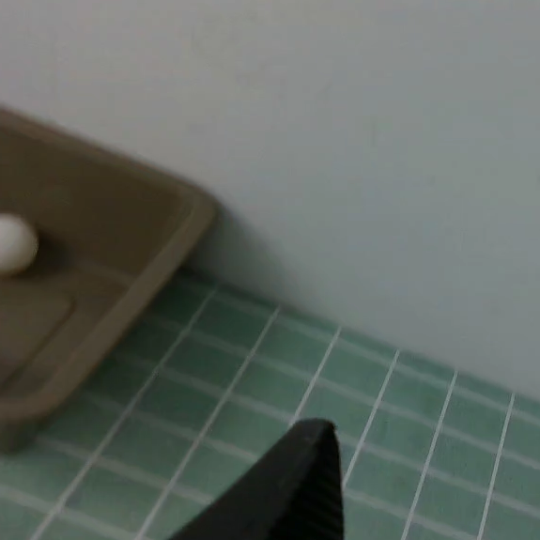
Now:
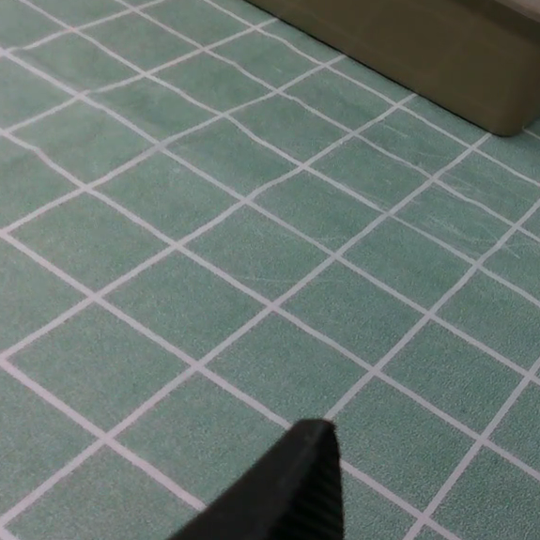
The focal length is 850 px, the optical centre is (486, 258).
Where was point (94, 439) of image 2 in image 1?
out of view
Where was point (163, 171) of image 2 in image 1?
out of view
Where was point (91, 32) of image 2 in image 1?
out of view
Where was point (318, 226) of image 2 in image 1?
out of view
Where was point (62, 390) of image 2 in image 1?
out of view
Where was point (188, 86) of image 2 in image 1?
out of view
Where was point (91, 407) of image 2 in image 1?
out of view
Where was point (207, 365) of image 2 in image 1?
out of view
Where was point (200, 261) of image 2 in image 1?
out of view
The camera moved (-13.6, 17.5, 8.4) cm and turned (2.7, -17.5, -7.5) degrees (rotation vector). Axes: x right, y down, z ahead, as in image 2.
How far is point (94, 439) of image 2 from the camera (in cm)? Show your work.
In image 1: out of view, so can't triangulate
Depth ≈ 27.1 cm
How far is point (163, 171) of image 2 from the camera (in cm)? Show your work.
In image 1: out of view, so can't triangulate
Depth ≈ 37.1 cm
